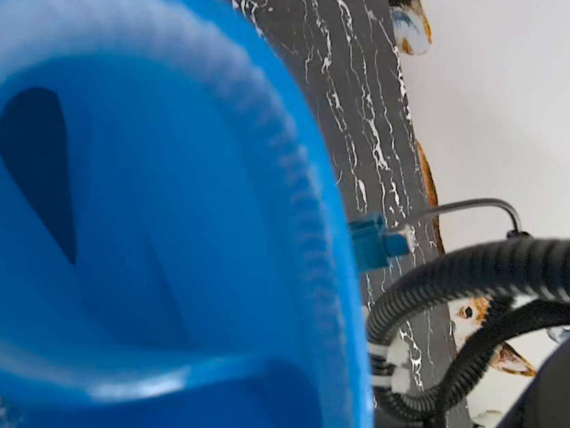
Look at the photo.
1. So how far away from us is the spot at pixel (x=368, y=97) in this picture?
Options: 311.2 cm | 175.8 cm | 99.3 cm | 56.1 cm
56.1 cm
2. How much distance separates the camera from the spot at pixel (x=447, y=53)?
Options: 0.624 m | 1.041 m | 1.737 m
0.624 m
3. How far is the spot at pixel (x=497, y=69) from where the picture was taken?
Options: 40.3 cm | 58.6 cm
58.6 cm
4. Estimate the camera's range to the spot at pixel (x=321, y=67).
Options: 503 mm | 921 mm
503 mm
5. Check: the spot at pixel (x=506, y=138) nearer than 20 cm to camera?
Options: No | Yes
No
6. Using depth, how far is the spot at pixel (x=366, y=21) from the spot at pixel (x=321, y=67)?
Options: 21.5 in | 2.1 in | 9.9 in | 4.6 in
4.6 in
